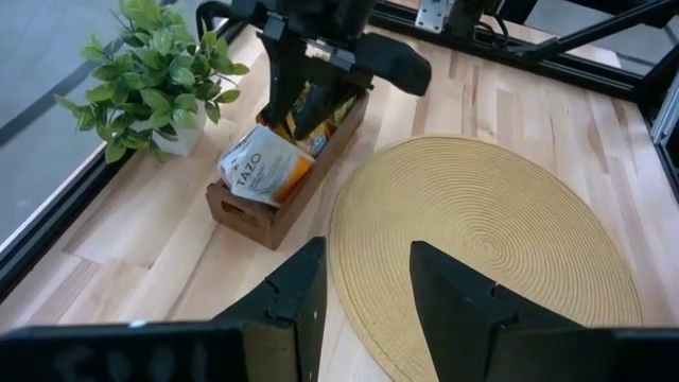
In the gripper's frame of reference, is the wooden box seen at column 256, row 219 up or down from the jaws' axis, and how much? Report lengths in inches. You'd move 3.2 inches down.
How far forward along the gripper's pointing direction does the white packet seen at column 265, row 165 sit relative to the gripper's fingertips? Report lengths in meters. About 0.219 meters along the axis.
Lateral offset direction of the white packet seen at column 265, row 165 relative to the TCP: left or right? Left, that's it.
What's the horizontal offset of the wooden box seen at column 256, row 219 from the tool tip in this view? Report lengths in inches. Just about 3.7 inches left.
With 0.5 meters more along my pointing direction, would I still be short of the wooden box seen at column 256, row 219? No
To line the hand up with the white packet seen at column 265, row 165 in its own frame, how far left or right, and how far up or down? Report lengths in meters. Move 0.084 meters left and 0.030 meters down.
